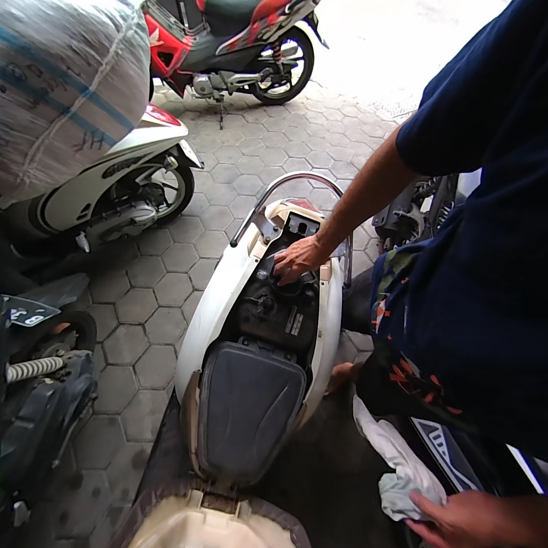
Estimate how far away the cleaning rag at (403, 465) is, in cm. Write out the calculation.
Endpoints: (354, 395), (444, 504)
True span ≈ 34.1 cm
Apparent span = √((444 - 354)² + (504 - 395)²) = 141 px
Focal length ≈ 250 px
Depth = focal length · true span / apparent span = 250 · 34.1 / 141 = 60.5 cm
